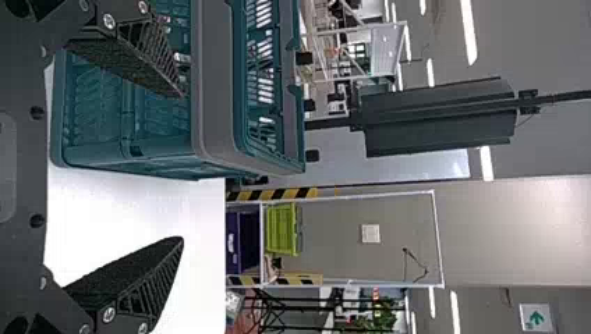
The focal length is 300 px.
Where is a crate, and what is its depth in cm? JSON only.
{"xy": [126, 130], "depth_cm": 31.6}
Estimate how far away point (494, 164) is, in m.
3.25
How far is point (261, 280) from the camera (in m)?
1.87
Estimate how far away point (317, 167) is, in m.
2.38
